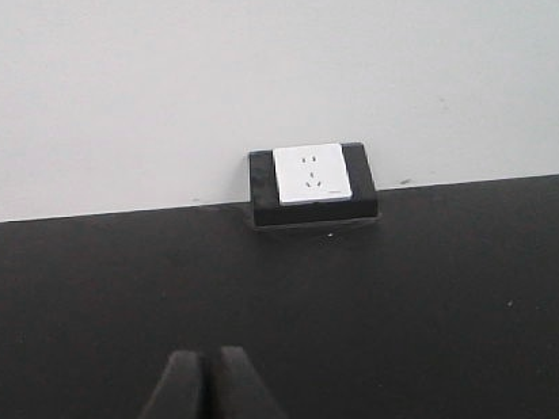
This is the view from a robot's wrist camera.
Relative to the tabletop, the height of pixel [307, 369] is 0 mm.
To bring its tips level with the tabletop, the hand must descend 236 mm.
